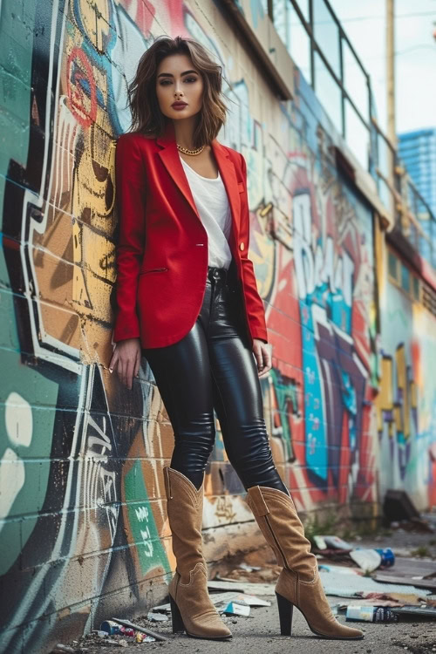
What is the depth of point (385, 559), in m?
4.980
